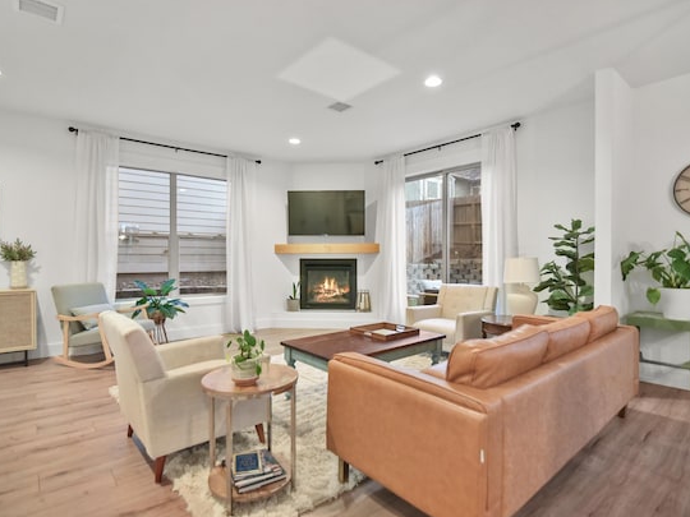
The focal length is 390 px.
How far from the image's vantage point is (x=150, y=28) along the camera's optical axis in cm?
276

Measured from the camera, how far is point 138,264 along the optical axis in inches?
215

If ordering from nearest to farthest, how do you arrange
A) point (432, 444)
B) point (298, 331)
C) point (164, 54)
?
point (432, 444)
point (164, 54)
point (298, 331)

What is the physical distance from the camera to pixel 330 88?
148 inches

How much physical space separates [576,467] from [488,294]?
2476mm

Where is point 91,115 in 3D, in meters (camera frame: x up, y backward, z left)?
(1.61, -4.47, 2.84)

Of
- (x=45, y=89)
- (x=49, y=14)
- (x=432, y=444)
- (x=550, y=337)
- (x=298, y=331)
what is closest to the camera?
(x=432, y=444)

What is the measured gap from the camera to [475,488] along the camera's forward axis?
1.33 metres

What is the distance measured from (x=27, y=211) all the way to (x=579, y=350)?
218 inches

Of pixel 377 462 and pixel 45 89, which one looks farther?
pixel 45 89

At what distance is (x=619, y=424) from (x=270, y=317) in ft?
15.8

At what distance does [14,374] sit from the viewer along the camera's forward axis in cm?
396

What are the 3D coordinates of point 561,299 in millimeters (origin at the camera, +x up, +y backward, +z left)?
(-383, -3625, -2035)

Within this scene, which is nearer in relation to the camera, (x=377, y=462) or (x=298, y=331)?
(x=377, y=462)

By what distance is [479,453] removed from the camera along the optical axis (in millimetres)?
1301

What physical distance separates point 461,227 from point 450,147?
1.12 m

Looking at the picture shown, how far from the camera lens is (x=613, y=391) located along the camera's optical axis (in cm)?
227

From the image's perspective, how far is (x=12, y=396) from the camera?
3.38 metres

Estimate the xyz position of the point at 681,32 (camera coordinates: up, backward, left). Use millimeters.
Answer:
(1593, -2704, -2375)

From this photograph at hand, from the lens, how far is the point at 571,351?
1997 millimetres

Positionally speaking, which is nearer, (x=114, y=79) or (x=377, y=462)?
(x=377, y=462)

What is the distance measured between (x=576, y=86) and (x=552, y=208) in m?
1.26

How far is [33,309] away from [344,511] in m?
4.07
